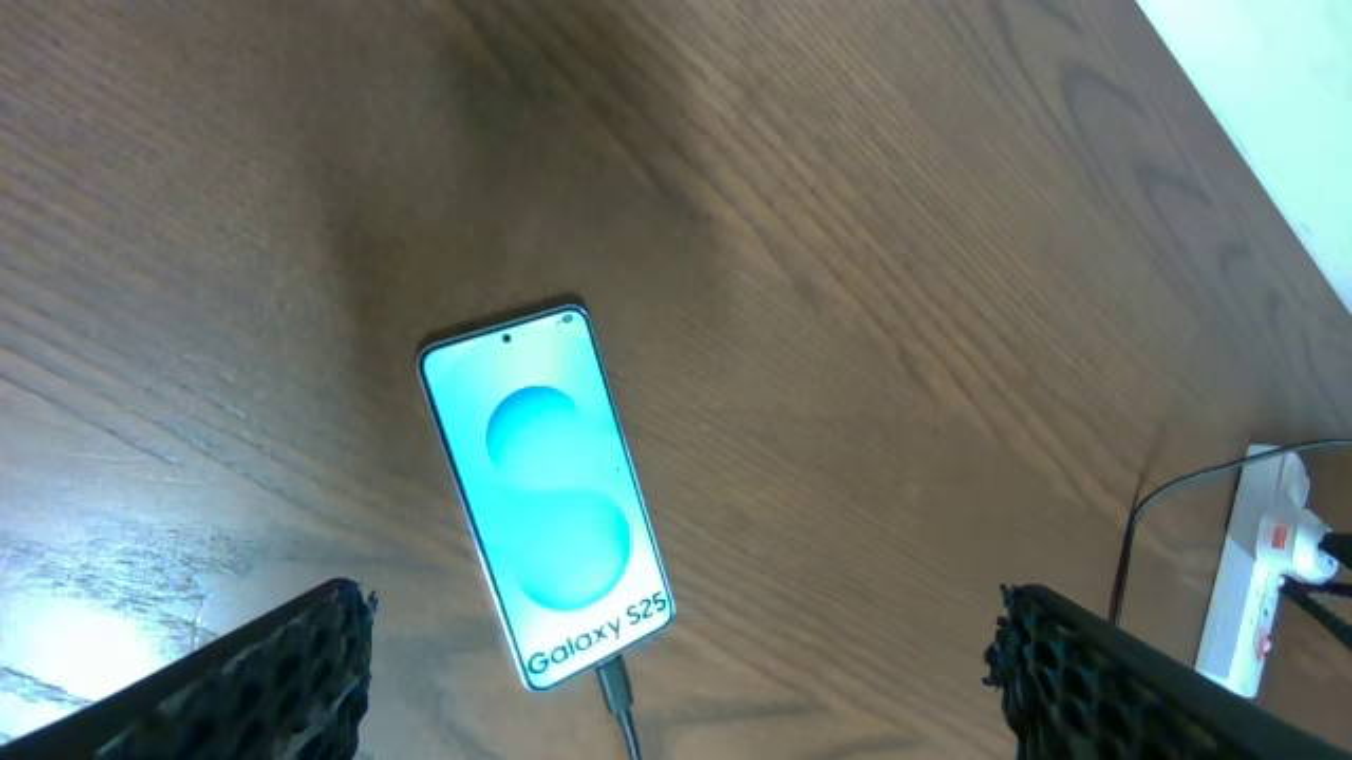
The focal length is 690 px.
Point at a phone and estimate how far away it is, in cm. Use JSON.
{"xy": [514, 376], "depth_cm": 26.8}
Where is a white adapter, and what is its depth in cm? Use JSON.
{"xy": [1274, 530], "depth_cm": 53.8}
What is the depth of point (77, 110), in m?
0.208
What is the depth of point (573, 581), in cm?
27.9
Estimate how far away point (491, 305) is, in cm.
27.0
